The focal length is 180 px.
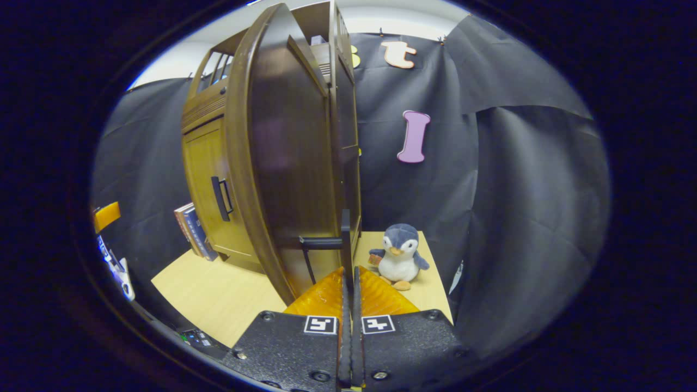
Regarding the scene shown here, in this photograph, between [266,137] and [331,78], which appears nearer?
[266,137]

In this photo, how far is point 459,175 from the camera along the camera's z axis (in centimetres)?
75.2

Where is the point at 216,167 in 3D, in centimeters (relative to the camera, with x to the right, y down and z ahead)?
(-38.2, -10.6, 37.8)

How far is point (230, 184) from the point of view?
1.312 ft

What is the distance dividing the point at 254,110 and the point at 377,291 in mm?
156

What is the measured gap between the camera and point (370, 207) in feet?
2.992

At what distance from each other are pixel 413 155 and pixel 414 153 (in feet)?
0.054

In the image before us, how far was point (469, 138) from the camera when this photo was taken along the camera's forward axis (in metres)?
0.672

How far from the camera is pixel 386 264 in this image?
48.5 cm

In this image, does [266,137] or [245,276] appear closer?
[266,137]

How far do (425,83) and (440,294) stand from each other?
1.041 meters

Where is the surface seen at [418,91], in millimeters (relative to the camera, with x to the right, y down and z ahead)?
(343, -621, 656)

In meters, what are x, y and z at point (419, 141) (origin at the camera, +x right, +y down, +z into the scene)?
(0.338, -0.326, 0.752)

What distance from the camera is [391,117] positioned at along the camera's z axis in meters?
0.728

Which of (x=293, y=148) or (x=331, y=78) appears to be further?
(x=331, y=78)

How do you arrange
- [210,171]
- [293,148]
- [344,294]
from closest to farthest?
[344,294], [293,148], [210,171]

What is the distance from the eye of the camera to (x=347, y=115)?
398mm

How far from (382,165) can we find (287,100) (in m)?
0.728

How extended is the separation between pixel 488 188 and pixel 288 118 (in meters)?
0.781

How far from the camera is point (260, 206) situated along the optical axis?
10.6cm

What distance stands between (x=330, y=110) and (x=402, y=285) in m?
0.554

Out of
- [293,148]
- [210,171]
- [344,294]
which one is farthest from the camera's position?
[210,171]

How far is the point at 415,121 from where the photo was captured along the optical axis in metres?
0.717
